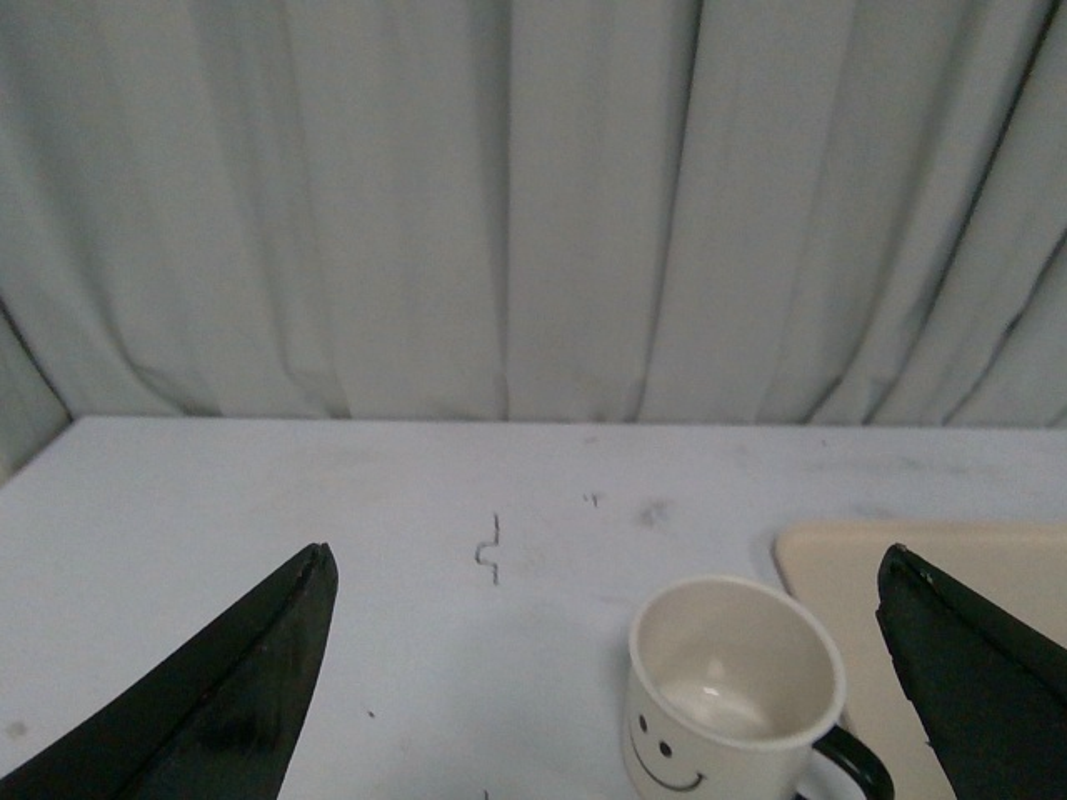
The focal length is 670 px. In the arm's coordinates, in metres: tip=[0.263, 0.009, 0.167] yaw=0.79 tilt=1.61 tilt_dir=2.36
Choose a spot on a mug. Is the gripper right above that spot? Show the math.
Mug: at (729, 702)
Going straight down, the gripper lands: below the picture
Gap right in the picture ≈ 0.111 m
Gap up in the picture ≈ 0.173 m
Picture right, in the arm's axes = (cos(yaw), sin(yaw)) = (cos(0.79), sin(0.79)) = (0.704, 0.710)
Picture up, in the arm's axes = (-sin(yaw), cos(yaw)) = (-0.710, 0.704)
Move = gap right × picture right + gap up × picture up = 0.111 × (0.704, 0.710) + 0.173 × (-0.710, 0.704) = (-0.045, 0.201) m
Target = tip + move = (0.263, 0.009) + (-0.045, 0.201) = (0.218, 0.210) m
Length of the move = √((-0.045)² + 0.201²) = 0.206 m
Lined up (within 0.02 m)? 0.206 ≥ 0.02, so no
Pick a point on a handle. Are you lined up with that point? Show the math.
Handle: at (851, 765)
Going straight down, the gripper lands: below the picture
Gap right in the picture ≈ 0.128 m
Gap up in the picture ≈ 0.090 m
Picture right, in the arm's axes = (cos(yaw), sin(yaw)) = (cos(0.79), sin(0.79)) = (0.704, 0.710)
Picture up, in the arm's axes = (-sin(yaw), cos(yaw)) = (-0.710, 0.704)
Move = gap right × picture right + gap up × picture up = 0.128 × (0.704, 0.710) + 0.090 × (-0.710, 0.704) = (0.026, 0.154) m
Target = tip + move = (0.263, 0.009) + (0.026, 0.154) = (0.289, 0.163) m
Length of the move = √(0.026² + 0.154²) = 0.156 m
Lined up (within 0.02 m)? 0.156 ≥ 0.02, so no
